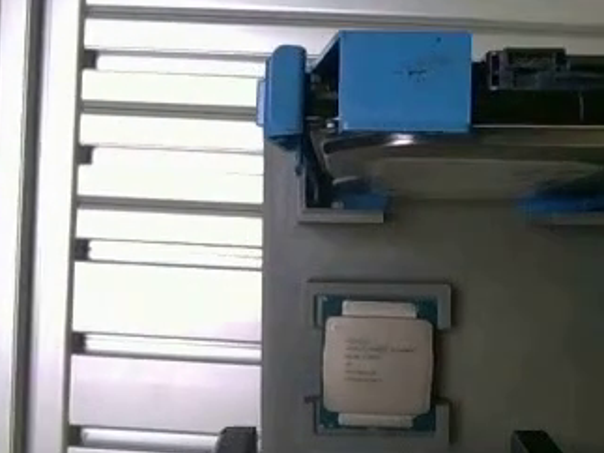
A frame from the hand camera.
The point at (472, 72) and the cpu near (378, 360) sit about 15.6 cm from each other.
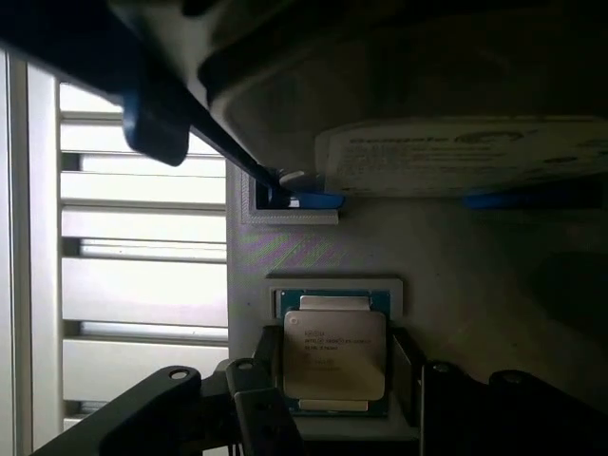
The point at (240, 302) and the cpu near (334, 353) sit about 4.7 cm from each other.
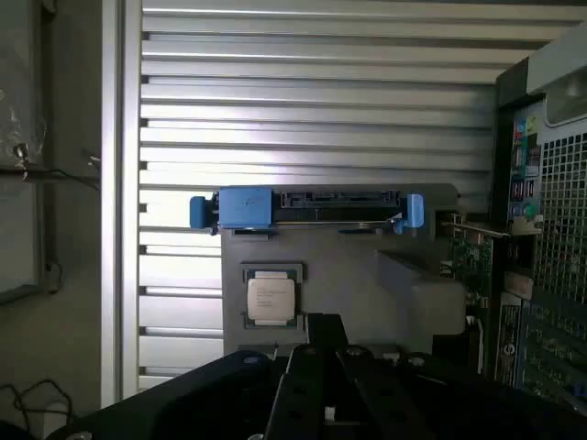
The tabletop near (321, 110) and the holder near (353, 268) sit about 14.8 cm from each other.
